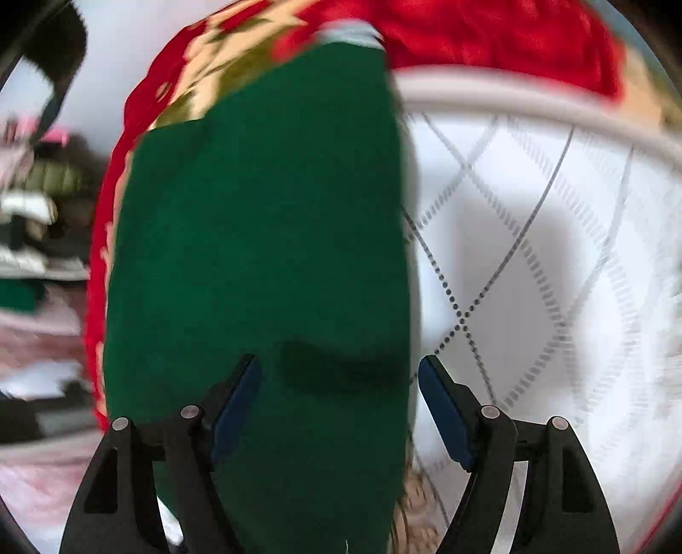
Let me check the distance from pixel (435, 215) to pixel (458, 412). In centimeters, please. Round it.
About 9 centimeters
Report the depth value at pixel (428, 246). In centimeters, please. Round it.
About 13 centimeters
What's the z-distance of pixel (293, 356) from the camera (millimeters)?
About 138 millimeters
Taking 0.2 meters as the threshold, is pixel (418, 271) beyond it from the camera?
No
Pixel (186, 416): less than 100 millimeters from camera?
Yes
